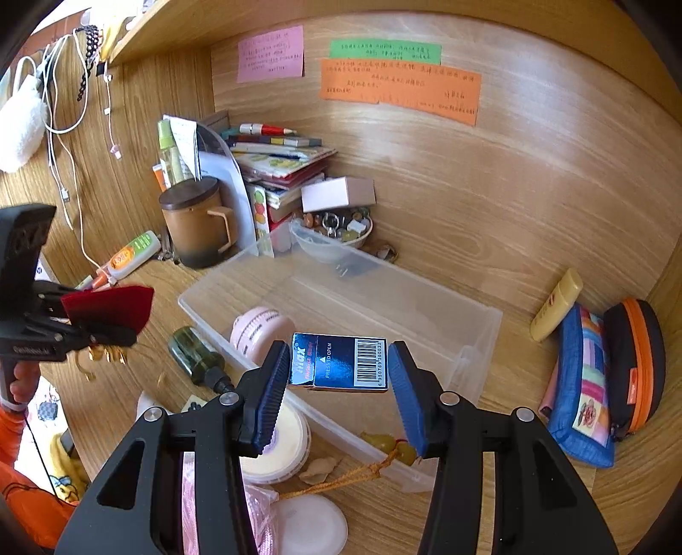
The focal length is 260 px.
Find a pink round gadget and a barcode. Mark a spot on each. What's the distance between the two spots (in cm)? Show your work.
Pink round gadget: pixel (258, 327), depth: about 20.6 cm
Barcode: pixel (370, 363), depth: about 11.8 cm
Gap across the image: about 7.9 cm
Depth gap = 20.6 - 11.8 = 8.8 cm
Straight-line distance = sqrt(gap across the image^2 + depth gap^2) = sqrt(7.9^2 + 8.8^2) = 11.8 cm
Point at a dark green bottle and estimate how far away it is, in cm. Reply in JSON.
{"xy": [196, 354], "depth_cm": 21.2}
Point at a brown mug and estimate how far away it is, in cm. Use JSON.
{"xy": [194, 222], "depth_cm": 30.0}
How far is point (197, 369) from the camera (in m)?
0.20
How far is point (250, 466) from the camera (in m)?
0.13
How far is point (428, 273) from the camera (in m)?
0.36
